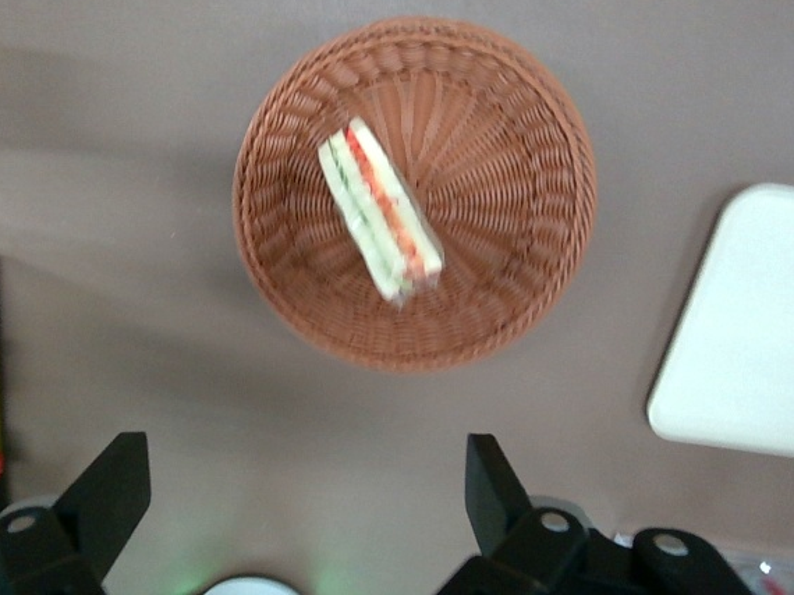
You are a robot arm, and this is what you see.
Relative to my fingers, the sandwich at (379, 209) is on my right.
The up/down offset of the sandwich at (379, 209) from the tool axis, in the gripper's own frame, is 0.05m up.
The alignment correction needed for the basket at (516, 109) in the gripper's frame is 0.15m right and 0.13m up.
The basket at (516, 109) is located 0.36m from the end effector's fingertips.
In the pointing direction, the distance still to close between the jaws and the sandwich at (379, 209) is 0.25m.
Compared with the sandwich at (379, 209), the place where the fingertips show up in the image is lower.
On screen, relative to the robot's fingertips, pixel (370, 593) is lower.
